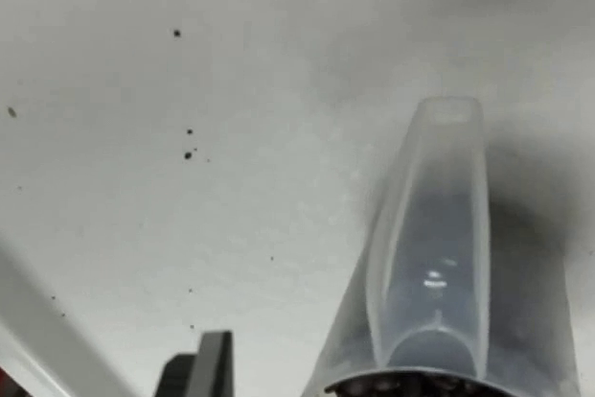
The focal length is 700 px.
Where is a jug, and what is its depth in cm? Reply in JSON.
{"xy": [438, 317], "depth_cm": 17.4}
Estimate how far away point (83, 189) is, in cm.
28.4
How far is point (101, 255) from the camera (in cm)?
31.0
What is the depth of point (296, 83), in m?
0.23
